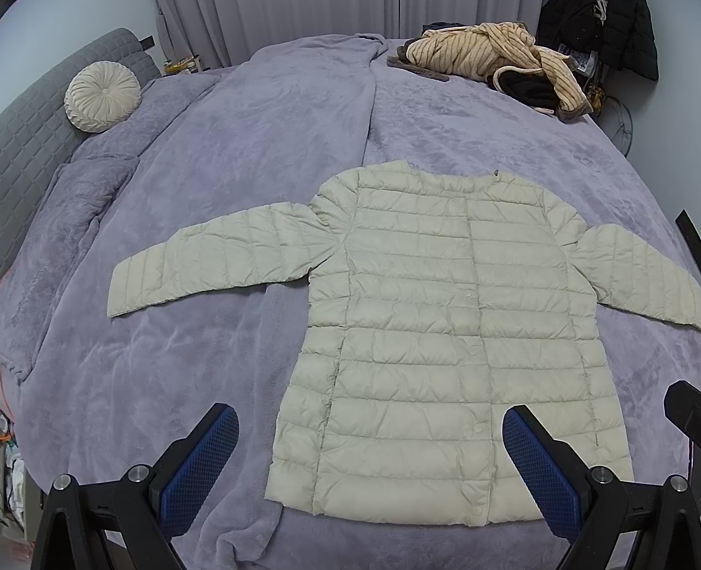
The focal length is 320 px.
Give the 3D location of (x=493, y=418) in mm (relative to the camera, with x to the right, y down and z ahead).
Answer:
(149, 138, 284)

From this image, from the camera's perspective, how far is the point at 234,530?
0.797 feet

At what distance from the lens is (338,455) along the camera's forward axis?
0.28m

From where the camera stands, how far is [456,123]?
65.7cm

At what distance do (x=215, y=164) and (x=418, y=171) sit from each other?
42.3 cm

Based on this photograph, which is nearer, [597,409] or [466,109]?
[597,409]

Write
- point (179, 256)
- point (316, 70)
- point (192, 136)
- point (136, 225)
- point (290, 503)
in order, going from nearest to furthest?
point (290, 503) → point (179, 256) → point (136, 225) → point (192, 136) → point (316, 70)

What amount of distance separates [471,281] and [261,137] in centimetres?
54.3

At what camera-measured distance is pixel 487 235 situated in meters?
0.43

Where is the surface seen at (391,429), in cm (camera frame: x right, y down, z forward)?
(4.0, 14.4, 29.0)

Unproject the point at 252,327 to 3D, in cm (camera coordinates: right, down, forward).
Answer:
(-12.9, 5.4, 39.3)

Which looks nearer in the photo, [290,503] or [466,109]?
[290,503]

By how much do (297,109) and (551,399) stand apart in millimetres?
784

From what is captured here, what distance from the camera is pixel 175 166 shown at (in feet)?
2.07

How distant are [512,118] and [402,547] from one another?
3.001 ft

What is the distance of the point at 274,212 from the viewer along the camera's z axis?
1.567 feet

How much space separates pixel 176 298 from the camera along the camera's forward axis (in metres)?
0.42

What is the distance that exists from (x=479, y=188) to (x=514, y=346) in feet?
0.95

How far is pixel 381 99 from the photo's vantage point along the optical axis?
717 millimetres

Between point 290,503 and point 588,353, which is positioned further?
point 588,353

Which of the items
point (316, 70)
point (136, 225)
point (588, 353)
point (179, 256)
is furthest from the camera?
point (316, 70)

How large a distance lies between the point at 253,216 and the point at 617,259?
1.949ft

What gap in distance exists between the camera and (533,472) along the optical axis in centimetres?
7.1
